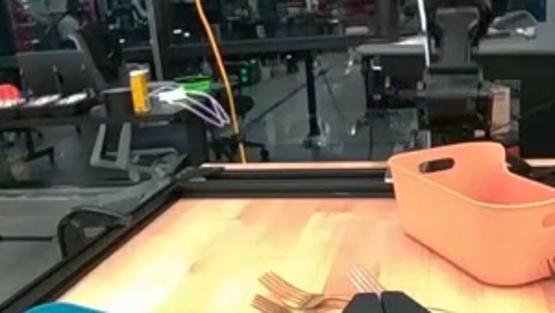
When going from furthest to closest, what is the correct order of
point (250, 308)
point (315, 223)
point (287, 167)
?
point (287, 167) → point (315, 223) → point (250, 308)

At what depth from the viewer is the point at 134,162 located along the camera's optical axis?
3.245 metres

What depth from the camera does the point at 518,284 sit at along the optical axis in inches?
19.40

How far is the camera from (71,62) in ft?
7.723

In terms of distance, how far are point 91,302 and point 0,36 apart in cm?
374.9

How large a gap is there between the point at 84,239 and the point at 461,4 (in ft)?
1.630

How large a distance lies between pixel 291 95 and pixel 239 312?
3.401 meters

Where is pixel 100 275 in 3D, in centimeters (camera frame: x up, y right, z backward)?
(-11.9, -17.5, -60.3)

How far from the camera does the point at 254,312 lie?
1.635 ft

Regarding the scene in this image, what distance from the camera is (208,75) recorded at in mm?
3702

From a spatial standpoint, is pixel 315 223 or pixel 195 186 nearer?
pixel 315 223

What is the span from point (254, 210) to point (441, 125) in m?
0.252

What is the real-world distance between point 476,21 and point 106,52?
2.887 meters

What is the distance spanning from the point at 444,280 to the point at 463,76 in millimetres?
287

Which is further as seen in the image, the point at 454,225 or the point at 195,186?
the point at 195,186

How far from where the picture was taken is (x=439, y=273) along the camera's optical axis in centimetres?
53.6

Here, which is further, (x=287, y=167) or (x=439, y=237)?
(x=287, y=167)

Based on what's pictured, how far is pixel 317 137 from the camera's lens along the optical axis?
12.550ft

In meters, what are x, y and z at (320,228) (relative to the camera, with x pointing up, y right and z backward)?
(-0.083, 0.050, -0.675)

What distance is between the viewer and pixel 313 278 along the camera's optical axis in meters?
0.548

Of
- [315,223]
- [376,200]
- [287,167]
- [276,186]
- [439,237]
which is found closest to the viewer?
[439,237]

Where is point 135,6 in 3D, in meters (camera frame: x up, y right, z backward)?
(0.880, -0.831, -3.720)

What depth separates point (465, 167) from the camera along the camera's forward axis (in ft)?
2.158
